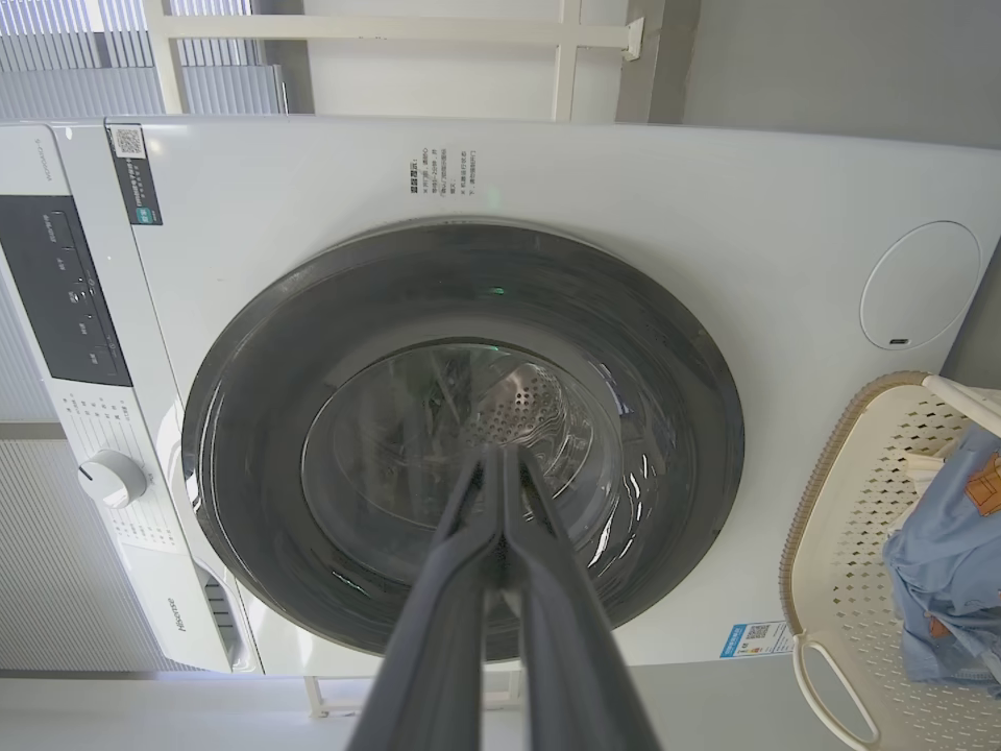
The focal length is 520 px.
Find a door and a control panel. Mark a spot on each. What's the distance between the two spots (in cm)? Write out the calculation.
Door: pixel (258, 417), depth ≈ 39.5 cm
Control panel: pixel (58, 292), depth ≈ 38.5 cm
Difference across the image ≈ 18.0 cm
Depth difference = 39.5 - 38.5 = 1.0 cm
Distance = √(difference across the image² + depth difference²) = √(18.0² + 1.0²) = 18.0 cm
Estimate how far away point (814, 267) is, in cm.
38.5
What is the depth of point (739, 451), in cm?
41.6
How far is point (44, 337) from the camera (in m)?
0.399
